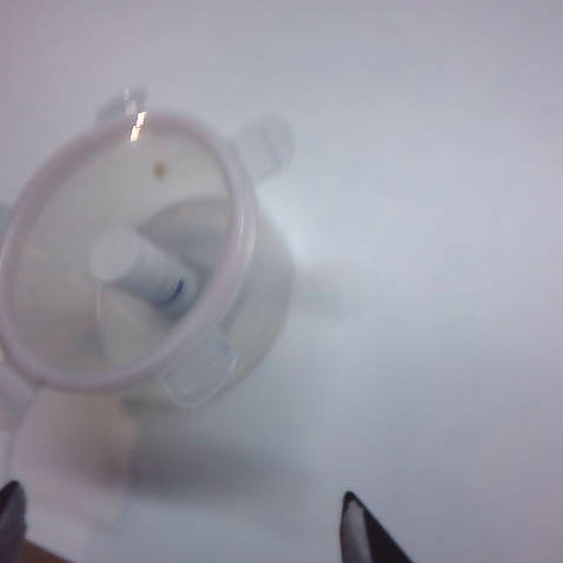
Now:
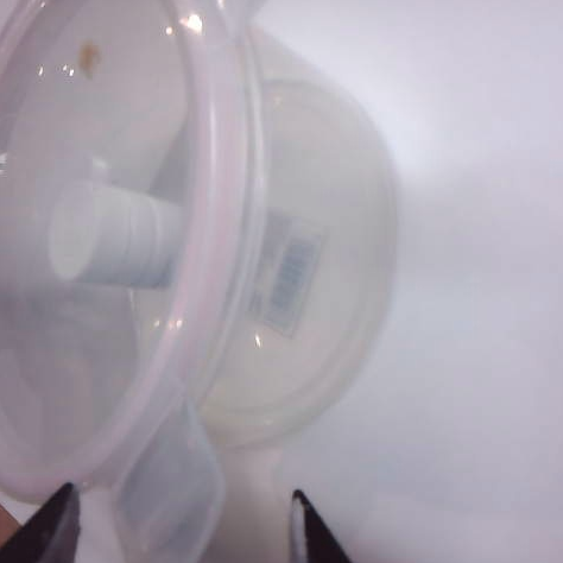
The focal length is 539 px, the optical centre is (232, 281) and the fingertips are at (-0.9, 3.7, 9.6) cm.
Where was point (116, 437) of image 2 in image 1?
[173, 345]
